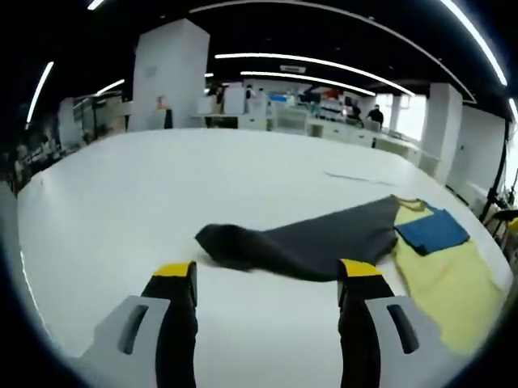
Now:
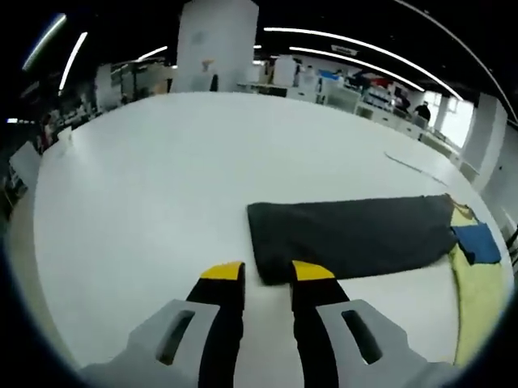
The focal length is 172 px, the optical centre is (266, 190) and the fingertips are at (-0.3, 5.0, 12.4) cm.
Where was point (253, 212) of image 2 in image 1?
[205, 233]
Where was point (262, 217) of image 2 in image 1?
[212, 237]
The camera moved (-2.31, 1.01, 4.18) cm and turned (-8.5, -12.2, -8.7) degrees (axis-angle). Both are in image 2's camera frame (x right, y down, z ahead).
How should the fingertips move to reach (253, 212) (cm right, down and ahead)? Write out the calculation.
Same point in image 1: (205, 233)
Lens distortion: too large to triangulate
Estimated depth ≈ 17.3 cm
Right of the camera = (x - centre x) * depth / focal length = (253 - 266) * 17.3 / 172 = -1.3 cm
Down from the camera = (y - centre y) * depth / focal length = (212 - 190) * 17.3 / 172 = 2.2 cm
Offset = (right, down, depth) - fingertips = (-1.3, 2.2, 17.3) - (-0.3, 5.0, 12.4) = (-1.0, -2.8, 4.9) cm
Is that point where the fingertips would close? no
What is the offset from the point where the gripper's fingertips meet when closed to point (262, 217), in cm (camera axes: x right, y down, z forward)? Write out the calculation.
Same point in image 1: (212, 237)
Lens distortion: too large to triangulate
Estimated depth ≈ 16.7 cm
Right of the camera = (x - centre x) * depth / focal length = (262 - 266) * 16.7 / 172 = -0.4 cm
Down from the camera = (y - centre y) * depth / focal length = (217 - 190) * 16.7 / 172 = 2.6 cm
Offset = (right, down, depth) - fingertips = (-0.4, 2.6, 16.7) - (-0.3, 5.0, 12.4) = (-0.1, -2.4, 4.3) cm
Is that point where the fingertips would close? no
